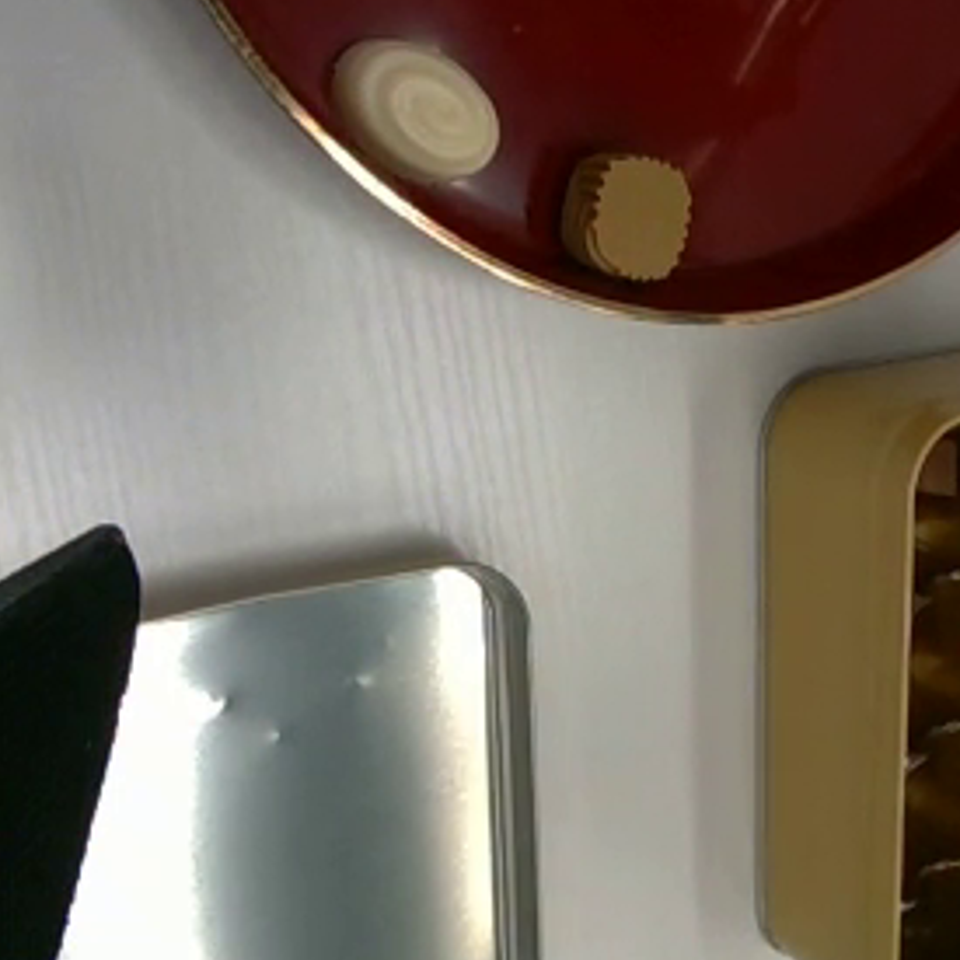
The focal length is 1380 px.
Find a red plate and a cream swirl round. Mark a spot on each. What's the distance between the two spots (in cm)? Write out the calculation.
Red plate: at (808, 8), depth ≈ 35.2 cm
Cream swirl round: at (427, 123), depth ≈ 29.3 cm
Difference in the image plane ≈ 10.0 cm
Depth difference = 35.2 - 29.3 = 5.9 cm
Distance = √(difference in the image plane² + depth difference²) = √(10.0² + 5.9²) = 11.6 cm
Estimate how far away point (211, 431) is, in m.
0.296
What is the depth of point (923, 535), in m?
0.355
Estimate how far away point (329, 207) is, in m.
0.300
